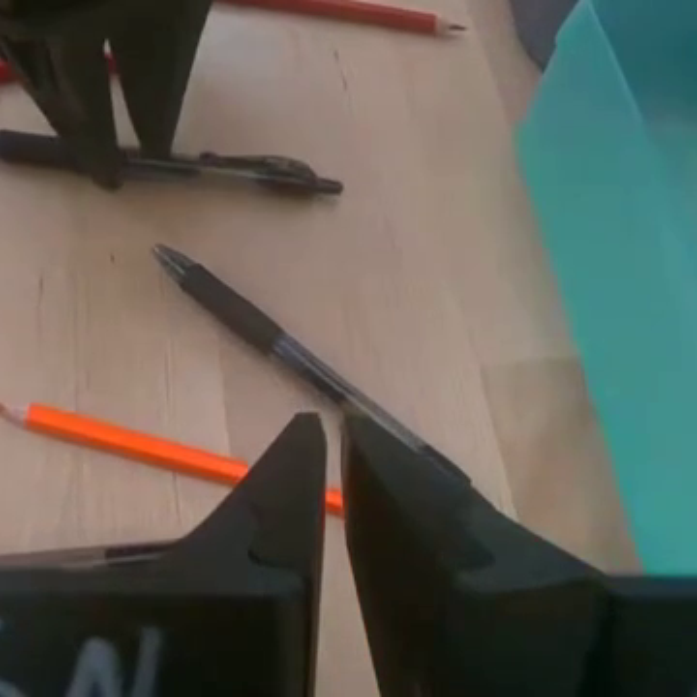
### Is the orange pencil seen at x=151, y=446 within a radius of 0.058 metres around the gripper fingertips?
No

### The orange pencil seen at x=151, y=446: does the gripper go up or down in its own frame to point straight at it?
Down

